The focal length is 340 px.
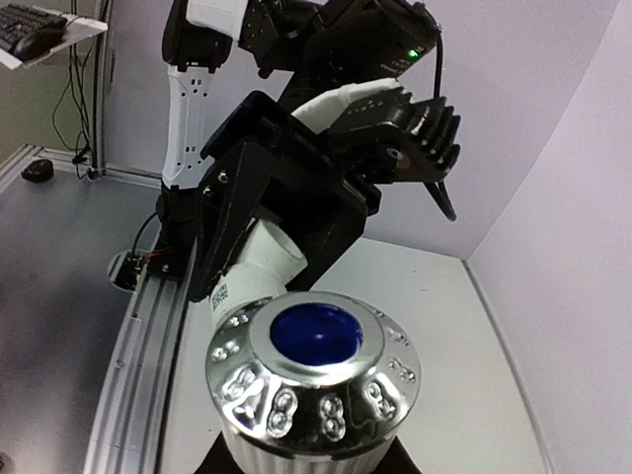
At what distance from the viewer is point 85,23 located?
0.462 m

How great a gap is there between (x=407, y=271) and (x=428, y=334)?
7.51 inches

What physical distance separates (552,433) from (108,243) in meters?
1.004

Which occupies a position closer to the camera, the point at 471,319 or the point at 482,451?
the point at 482,451

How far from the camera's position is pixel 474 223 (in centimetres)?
90.1

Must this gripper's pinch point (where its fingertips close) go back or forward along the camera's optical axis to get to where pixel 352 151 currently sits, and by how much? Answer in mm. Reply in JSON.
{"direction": "forward", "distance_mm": 46}

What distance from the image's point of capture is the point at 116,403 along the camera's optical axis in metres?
0.378

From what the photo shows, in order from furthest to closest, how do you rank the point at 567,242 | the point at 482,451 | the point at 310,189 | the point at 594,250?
the point at 567,242, the point at 594,250, the point at 482,451, the point at 310,189

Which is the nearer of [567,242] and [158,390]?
[158,390]

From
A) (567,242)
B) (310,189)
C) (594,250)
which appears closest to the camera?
(310,189)

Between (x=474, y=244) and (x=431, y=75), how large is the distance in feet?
1.761

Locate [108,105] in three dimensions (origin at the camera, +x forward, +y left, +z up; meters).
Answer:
(0.626, 0.444, 0.295)

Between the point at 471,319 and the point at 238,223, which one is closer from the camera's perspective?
the point at 238,223

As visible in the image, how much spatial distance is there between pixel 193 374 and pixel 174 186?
0.294 metres

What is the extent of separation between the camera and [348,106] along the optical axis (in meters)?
0.147

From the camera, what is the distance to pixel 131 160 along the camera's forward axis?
72.8 centimetres

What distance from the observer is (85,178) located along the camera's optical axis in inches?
27.15

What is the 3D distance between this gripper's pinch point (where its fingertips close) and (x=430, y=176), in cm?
9.0

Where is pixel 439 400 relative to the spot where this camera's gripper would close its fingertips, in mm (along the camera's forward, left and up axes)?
(456, -240, -249)

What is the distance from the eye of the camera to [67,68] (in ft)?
2.018

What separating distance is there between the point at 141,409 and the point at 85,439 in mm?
94

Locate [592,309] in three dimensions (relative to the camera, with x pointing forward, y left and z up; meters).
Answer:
(0.536, -0.598, -0.151)

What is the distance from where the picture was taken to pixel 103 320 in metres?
0.464

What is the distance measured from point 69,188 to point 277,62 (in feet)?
2.190

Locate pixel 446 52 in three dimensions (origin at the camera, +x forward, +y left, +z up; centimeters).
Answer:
(60.8, -29.2, 39.2)

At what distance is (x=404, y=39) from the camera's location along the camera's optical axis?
167mm

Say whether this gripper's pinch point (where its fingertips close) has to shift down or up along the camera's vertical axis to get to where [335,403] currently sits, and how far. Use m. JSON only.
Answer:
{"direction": "up", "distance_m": 0.023}
